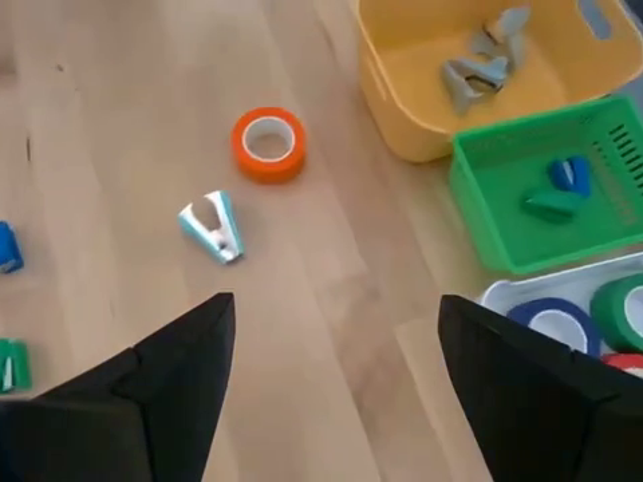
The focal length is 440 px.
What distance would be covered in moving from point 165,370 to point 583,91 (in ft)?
1.43

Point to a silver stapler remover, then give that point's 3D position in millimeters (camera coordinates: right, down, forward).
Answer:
(215,229), at (-88, -9, 353)

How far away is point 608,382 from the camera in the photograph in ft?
0.22

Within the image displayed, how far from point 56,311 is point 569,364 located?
0.35 m

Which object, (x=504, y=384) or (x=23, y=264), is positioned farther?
(x=23, y=264)

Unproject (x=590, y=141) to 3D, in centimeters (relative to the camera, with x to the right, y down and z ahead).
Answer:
(23.0, -8.6, 38.1)

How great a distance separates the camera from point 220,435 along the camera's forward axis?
0.31 meters

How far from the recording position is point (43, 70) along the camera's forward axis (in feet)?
1.27

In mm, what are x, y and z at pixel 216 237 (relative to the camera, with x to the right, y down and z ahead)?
(-82, -3, 336)

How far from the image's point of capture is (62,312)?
32.4 cm

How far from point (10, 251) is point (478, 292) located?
36.7 cm

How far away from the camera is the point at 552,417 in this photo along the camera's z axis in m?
0.07

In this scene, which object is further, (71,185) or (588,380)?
(71,185)

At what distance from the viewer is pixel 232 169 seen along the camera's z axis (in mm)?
371

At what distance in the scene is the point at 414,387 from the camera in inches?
12.86

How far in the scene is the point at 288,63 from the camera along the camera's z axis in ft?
1.34

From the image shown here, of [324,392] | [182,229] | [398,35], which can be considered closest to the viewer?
[324,392]

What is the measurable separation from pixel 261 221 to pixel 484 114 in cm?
22.5
